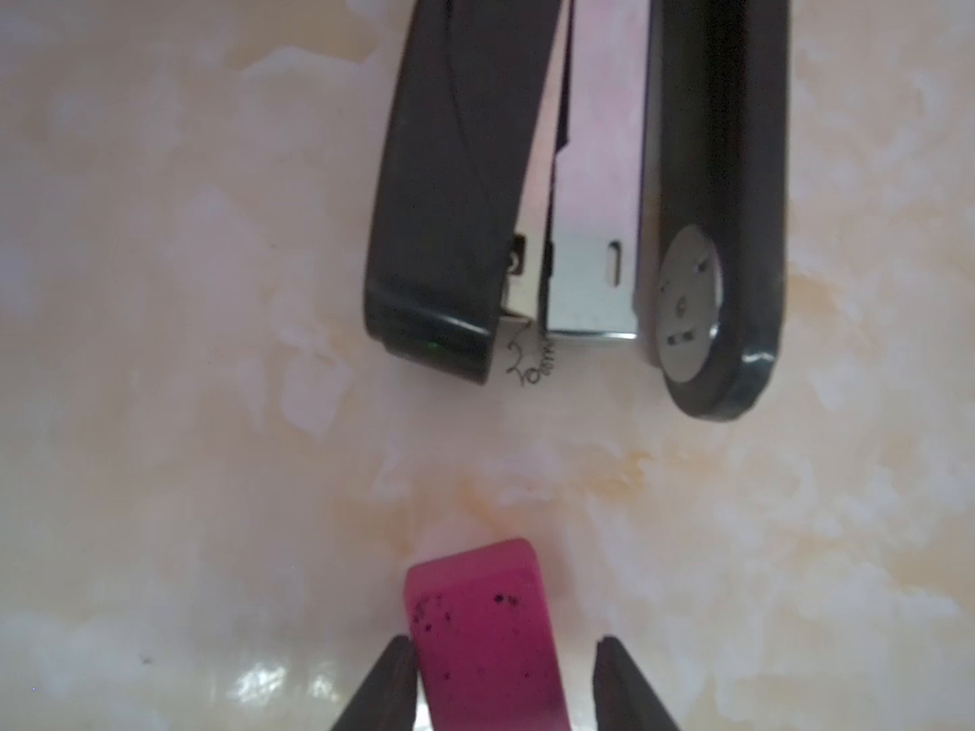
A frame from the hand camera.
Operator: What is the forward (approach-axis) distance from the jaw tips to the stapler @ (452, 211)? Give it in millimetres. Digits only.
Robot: 20
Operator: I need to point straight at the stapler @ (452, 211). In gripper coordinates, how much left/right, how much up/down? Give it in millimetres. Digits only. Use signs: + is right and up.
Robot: (-9, 80)
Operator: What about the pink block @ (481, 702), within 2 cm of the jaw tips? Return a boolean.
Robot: True
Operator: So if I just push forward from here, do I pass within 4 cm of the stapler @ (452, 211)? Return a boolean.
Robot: False
